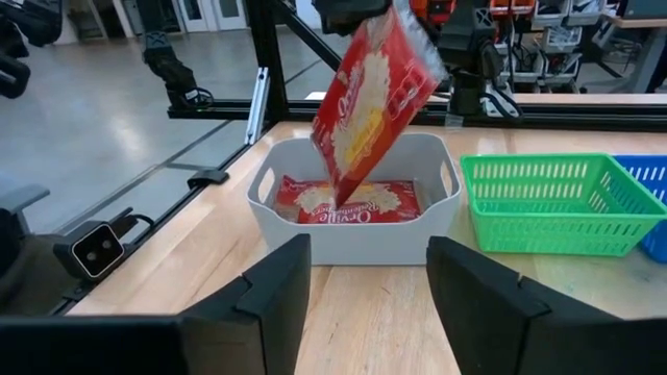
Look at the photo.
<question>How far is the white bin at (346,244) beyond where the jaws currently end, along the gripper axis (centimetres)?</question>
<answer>Approx. 17.4 centimetres.</answer>
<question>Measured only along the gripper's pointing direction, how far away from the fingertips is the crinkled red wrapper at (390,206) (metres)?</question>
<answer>Approximately 0.214 metres.</answer>
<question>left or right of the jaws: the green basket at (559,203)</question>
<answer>Right!</answer>
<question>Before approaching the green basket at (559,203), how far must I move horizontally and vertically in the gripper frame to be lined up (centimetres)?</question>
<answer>To line the gripper up with the green basket at (559,203) in its own frame, it should move 24.3 centimetres to the right and 9.2 centimetres down.</answer>
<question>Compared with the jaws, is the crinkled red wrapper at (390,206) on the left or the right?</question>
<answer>From what I can see, right.</answer>
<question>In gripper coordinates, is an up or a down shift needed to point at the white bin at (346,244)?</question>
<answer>To aim directly at the white bin at (346,244), the end effector must shift, in its own frame, down.</answer>
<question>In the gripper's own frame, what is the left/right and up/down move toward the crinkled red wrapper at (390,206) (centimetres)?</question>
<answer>It's 4.4 centimetres to the right and 7.9 centimetres down in the gripper's frame.</answer>
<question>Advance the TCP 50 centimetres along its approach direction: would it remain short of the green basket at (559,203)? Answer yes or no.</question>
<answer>no</answer>
